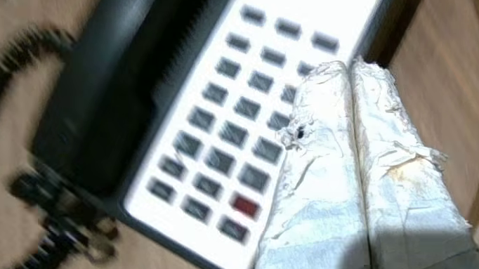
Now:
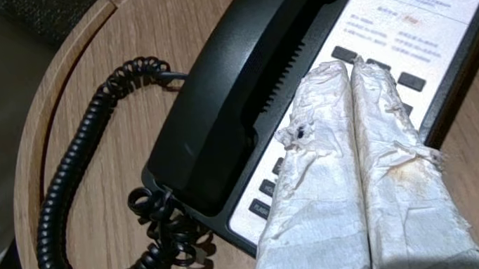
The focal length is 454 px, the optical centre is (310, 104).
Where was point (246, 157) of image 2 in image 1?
[143, 133]
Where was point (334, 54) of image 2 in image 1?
[243, 13]
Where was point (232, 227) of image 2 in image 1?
[129, 210]
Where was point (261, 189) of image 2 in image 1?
[162, 168]
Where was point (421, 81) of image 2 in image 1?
[335, 39]
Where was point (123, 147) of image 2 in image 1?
[20, 126]
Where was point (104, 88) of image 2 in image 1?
out of view
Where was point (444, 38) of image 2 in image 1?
out of view
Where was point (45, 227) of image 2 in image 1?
out of view
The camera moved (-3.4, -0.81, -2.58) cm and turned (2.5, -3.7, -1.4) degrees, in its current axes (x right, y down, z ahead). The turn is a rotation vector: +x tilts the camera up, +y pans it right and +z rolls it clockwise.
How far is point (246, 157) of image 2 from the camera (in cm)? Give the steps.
Same point in image 1: (143, 133)
Lens distortion: small
Without the rotation = (143, 133) rotated by (-2.5, 3.7, 1.4) degrees = (174, 148)
Disparity in x = 174 - 246 = -72 px
Pixels from centre = 174 - 310 = -136 px
Depth = (focal length × move right - pixels from centre × move ahead) / disparity = (454 × (-3.4) - (-136) × (-2.58)) / (-72) = (-1543.6 - 350.88) / (-72) = -1894.48 / (-72) = 26.3 cm
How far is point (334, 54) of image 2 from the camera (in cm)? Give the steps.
Same point in image 1: (243, 13)
Lens distortion: small
Without the rotation = (243, 13) rotated by (-2.5, 3.7, 1.4) degrees = (275, 33)
Disparity in x = 275 - 334 = -59 px
Pixels from centre = 275 - 310 = -35 px
Depth = (focal length × move right - pixels from centre × move ahead) / disparity = (454 × (-3.4) - (-35) × (-2.58)) / (-59) = (-1543.6 - 90.3) / (-59) = -1633.9 / (-59) = 27.7 cm
